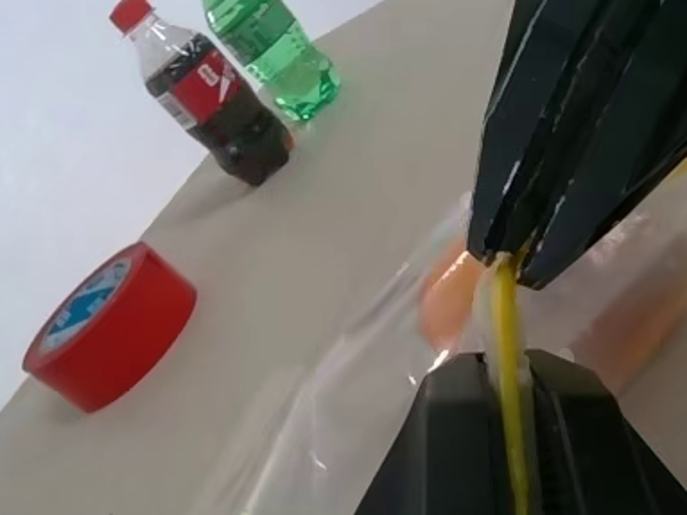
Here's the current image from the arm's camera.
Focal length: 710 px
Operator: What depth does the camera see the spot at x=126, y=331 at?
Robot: Roughly 0.458 metres.
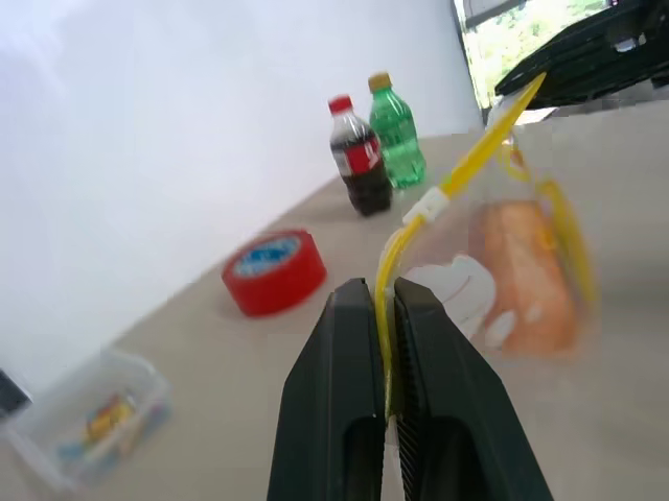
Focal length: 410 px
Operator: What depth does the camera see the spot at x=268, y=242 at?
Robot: Roughly 0.506 metres.
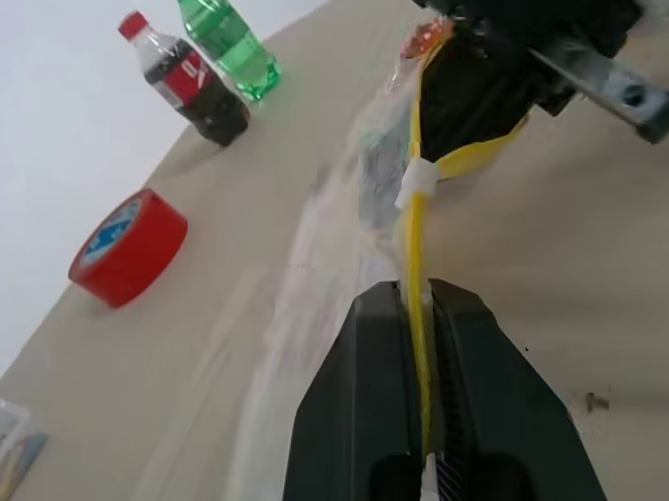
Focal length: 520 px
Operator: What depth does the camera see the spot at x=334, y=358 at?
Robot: Roughly 0.075 metres.
